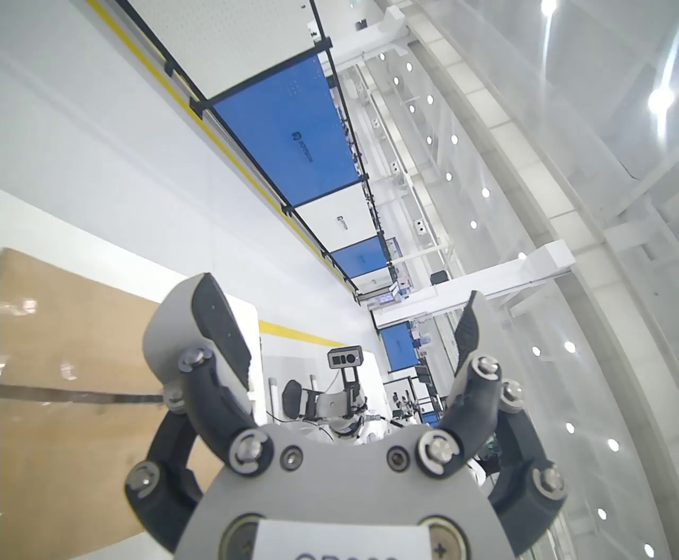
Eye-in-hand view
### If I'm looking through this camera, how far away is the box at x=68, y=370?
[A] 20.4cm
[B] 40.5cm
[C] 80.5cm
A

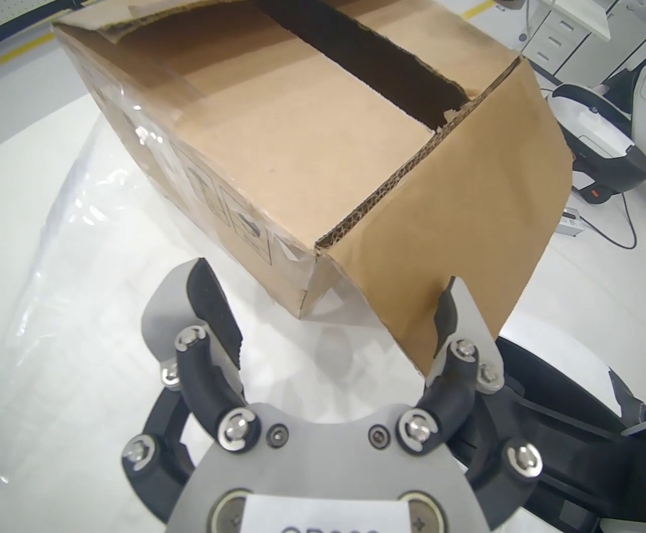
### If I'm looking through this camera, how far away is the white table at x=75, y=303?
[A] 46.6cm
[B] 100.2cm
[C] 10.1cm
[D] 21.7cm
D

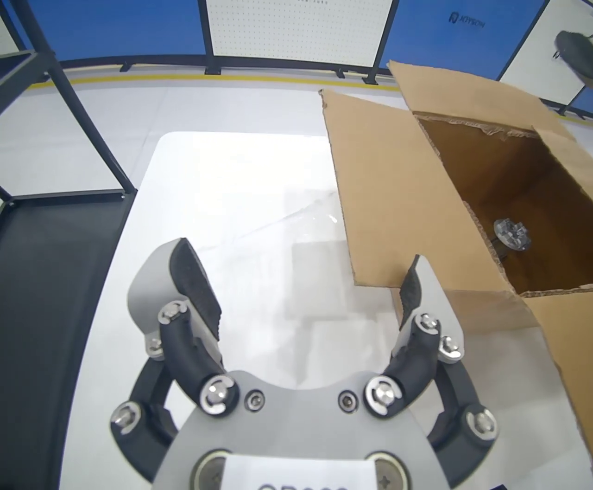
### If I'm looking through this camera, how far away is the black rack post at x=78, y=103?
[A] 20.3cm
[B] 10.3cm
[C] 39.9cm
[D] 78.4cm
C

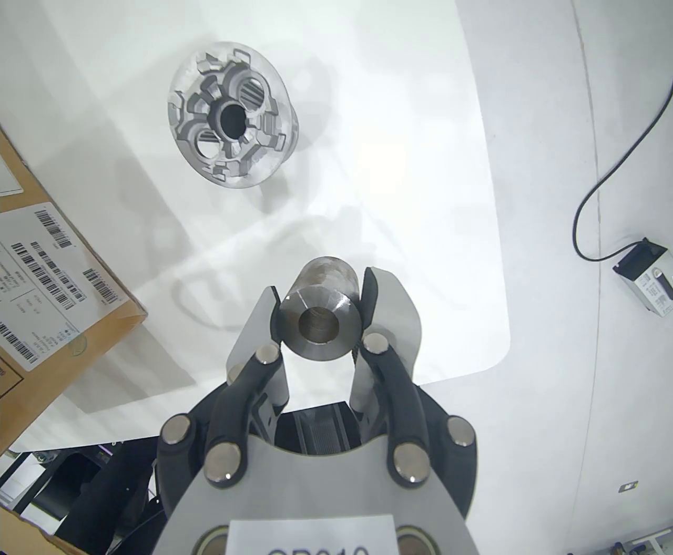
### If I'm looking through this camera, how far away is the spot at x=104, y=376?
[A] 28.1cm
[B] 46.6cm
A

